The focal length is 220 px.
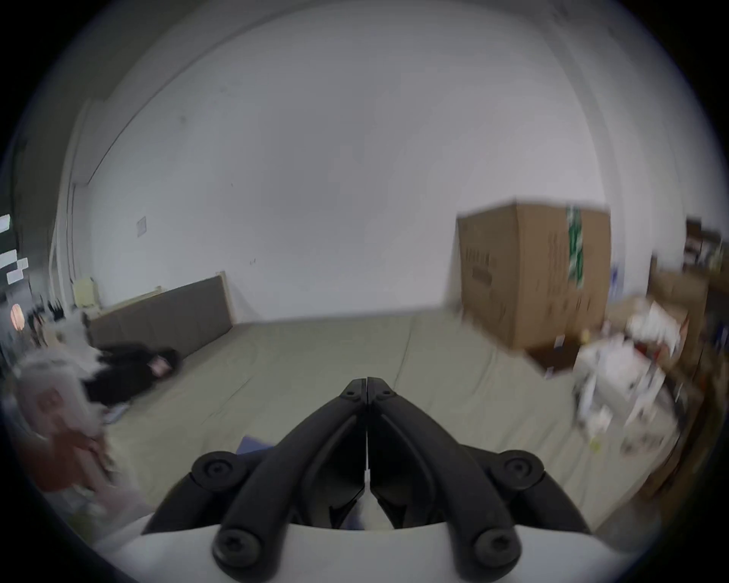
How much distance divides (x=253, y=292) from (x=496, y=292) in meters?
1.371

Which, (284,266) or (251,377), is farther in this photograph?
(284,266)

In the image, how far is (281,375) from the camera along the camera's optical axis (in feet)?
2.258

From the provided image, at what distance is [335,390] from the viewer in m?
0.588

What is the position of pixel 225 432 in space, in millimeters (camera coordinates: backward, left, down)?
(-406, 362, 366)

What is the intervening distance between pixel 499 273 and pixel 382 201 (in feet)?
2.354

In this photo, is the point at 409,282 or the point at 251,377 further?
the point at 409,282

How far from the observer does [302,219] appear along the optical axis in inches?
46.15

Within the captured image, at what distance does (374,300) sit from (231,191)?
1191 mm

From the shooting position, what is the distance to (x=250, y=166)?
1.107 meters

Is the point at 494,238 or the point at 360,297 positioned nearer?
the point at 494,238

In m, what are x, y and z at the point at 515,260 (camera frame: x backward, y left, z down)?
(-0.573, -0.481, -0.100)

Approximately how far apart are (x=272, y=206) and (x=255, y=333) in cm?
76.1

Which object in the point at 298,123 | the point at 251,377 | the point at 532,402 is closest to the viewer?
the point at 532,402

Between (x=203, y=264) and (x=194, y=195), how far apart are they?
54.5 centimetres

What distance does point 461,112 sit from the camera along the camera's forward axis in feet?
2.962

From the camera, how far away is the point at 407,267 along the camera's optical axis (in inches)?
46.72

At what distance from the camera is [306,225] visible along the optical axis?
3.865 feet

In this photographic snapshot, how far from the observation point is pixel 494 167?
3.209ft

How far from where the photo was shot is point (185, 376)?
0.659 metres

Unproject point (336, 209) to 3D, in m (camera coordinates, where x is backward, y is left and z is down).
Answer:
(-1.142, 0.157, -0.458)

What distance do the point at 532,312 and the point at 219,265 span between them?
5.723ft

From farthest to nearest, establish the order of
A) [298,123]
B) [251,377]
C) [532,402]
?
[298,123] → [251,377] → [532,402]
